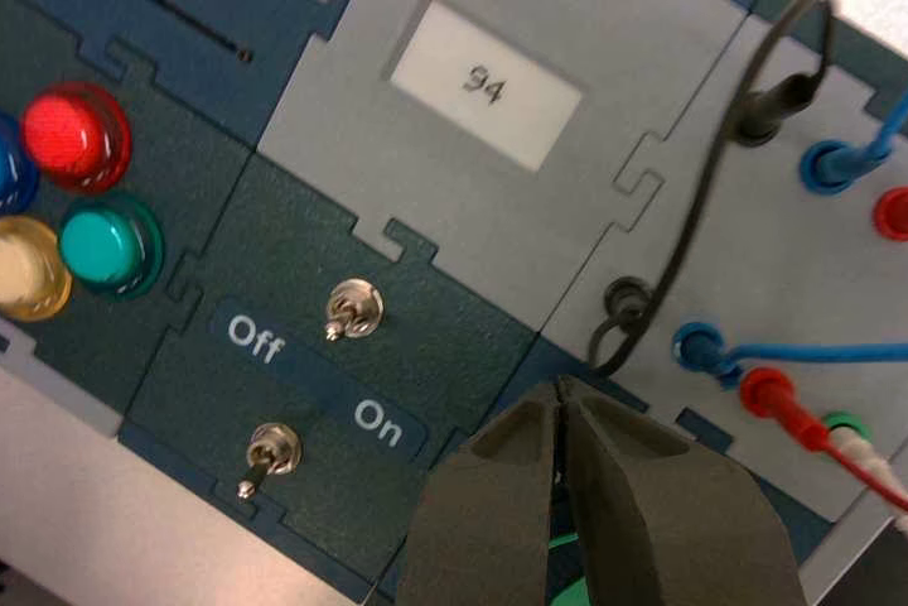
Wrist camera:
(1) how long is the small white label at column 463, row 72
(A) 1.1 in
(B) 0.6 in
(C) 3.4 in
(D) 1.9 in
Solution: D
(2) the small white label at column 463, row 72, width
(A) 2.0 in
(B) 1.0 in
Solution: B
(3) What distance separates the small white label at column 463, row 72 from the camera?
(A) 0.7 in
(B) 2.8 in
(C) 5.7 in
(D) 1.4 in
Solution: C
